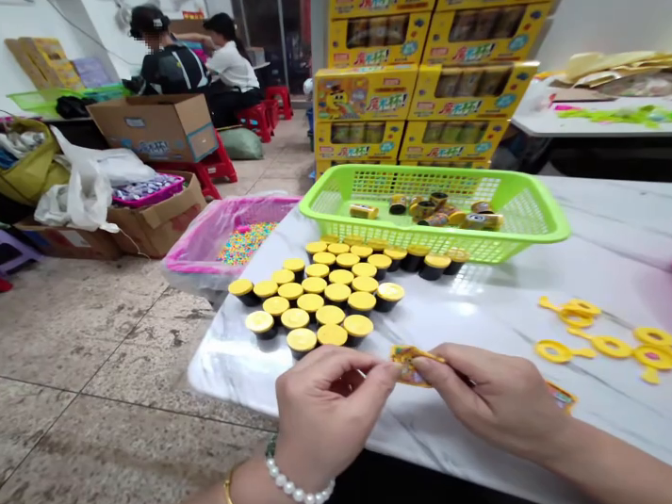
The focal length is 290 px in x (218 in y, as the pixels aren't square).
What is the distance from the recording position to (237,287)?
0.355m

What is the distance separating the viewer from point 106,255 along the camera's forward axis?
1463mm

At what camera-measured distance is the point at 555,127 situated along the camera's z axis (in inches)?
41.34

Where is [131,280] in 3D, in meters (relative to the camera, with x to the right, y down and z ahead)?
(-1.045, 0.188, 1.347)

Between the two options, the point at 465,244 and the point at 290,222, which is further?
the point at 290,222

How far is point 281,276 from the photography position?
37.4 cm

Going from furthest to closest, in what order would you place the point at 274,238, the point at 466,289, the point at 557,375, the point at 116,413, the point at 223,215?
the point at 116,413 → the point at 223,215 → the point at 274,238 → the point at 466,289 → the point at 557,375

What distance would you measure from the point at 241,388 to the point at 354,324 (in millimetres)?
151

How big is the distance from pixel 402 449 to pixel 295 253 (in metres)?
0.348

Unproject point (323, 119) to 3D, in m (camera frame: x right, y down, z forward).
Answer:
(-0.029, -0.320, 0.576)

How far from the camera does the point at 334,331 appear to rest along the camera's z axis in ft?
1.006

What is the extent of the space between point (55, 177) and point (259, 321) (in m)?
1.682

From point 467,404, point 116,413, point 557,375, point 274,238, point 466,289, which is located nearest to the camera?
point 467,404

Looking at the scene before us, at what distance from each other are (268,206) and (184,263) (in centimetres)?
30.5

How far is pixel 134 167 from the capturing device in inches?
54.52

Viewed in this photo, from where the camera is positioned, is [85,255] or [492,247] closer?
[492,247]

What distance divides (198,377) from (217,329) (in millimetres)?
78

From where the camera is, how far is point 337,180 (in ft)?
1.928

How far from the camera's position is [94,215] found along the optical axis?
104.6 centimetres

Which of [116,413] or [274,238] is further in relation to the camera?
[116,413]

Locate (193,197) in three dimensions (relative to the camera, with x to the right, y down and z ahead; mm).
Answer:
(-743, -372, 1459)

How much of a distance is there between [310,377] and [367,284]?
0.629 ft

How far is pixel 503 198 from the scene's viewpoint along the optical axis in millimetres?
580
